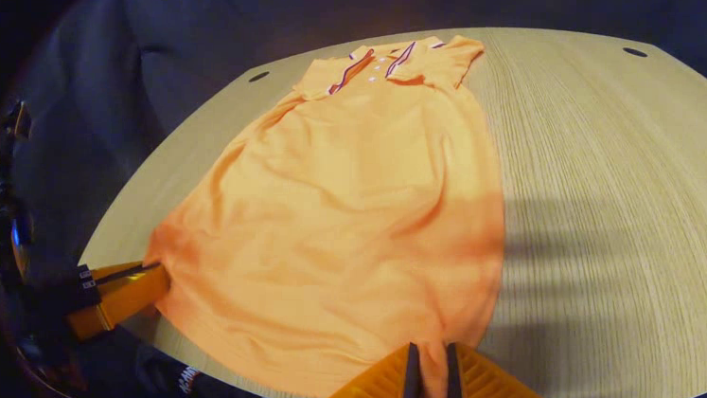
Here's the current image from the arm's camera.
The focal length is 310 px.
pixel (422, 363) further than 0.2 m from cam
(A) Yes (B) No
B
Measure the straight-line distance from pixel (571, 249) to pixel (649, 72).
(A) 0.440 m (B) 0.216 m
A
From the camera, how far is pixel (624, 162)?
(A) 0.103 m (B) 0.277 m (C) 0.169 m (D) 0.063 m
C
